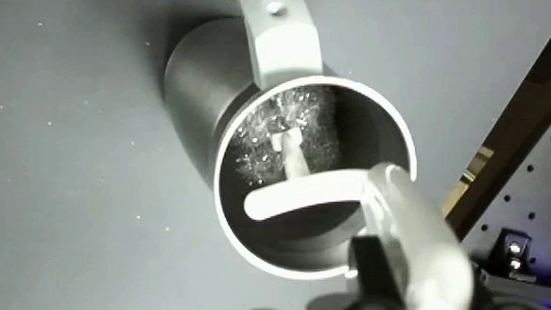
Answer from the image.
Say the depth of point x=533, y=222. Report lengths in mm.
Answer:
approximately 573 millimeters
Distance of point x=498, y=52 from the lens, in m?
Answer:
approximately 0.528 meters
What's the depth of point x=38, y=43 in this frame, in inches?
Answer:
approximately 18.1 inches
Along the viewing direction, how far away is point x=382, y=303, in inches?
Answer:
approximately 5.1 inches
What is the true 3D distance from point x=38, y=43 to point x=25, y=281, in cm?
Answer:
approximately 17.1 centimeters
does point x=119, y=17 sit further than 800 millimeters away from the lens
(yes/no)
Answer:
no
